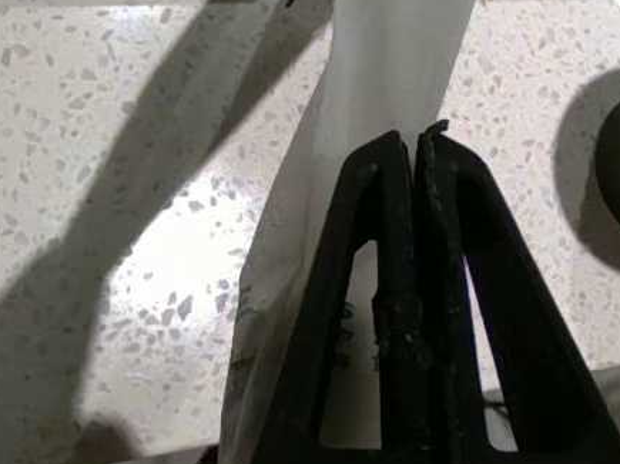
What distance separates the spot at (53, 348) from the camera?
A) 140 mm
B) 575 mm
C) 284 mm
C)
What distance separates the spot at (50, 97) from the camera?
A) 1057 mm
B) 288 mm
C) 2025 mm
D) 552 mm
B)
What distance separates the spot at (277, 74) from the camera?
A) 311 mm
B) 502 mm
A)
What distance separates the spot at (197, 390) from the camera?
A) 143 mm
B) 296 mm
B)
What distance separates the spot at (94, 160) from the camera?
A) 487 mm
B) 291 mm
B)
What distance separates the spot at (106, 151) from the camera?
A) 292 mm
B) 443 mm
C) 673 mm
A)
